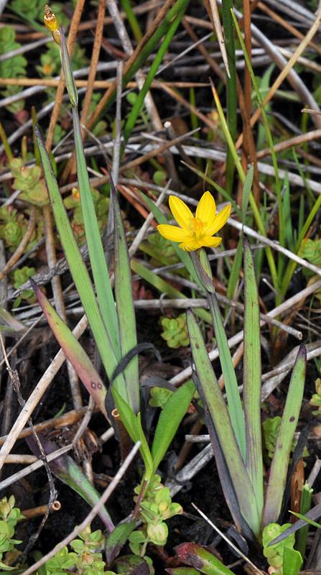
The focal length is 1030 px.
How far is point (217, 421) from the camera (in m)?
0.30
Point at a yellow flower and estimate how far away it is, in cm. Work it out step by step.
Location: (195, 224)
Opposite edges: (159, 233), (229, 214)
Apparent size = √((229 - 159)² + (233 - 214)²) = 73 px
Real size ≈ 2.2 cm
Depth = focal length · real size / apparent size = 1030 · 2.2 / 73 = 31.0 cm
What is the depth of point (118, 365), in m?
0.33
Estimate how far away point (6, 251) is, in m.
0.43
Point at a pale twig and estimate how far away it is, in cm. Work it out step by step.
Location: (145, 226)
Opposite edges: (129, 256), (169, 182)
Apparent size = √((169 - 129)² + (256 - 182)²) = 84 px
Real size ≈ 3.2 cm
Depth = focal length · real size / apparent size = 1030 · 3.2 / 84 = 39.2 cm
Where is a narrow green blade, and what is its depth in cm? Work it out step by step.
Location: (253, 379)
Opposite edges: (247, 244), (260, 513)
Apparent size = √((260 - 247)² + (513 - 244)²) = 269 px
Real size ≈ 8.1 cm
Depth = focal length · real size / apparent size = 1030 · 8.1 / 269 = 31.0 cm
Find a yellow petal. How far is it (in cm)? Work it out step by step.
Location: (174, 233)
Opposite edges: (157, 228), (192, 238)
Apparent size = √((192 - 157)² + (238 - 228)²) = 36 px
Real size ≈ 1.1 cm
Depth = focal length · real size / apparent size = 1030 · 1.1 / 36 = 31.5 cm
